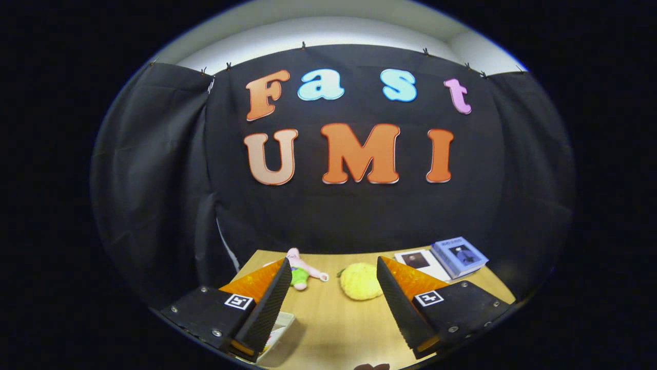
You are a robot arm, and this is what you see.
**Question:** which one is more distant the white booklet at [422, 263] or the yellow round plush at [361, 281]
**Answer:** the white booklet

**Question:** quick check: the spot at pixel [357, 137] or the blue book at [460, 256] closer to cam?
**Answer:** the blue book at [460, 256]

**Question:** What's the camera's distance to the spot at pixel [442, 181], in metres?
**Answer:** 0.705 m

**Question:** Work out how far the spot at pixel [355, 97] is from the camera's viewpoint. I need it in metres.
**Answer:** 0.658 m

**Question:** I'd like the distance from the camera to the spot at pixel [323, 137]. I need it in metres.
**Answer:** 0.718 m

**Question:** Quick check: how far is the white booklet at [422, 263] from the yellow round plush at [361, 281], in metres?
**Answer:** 0.301 m

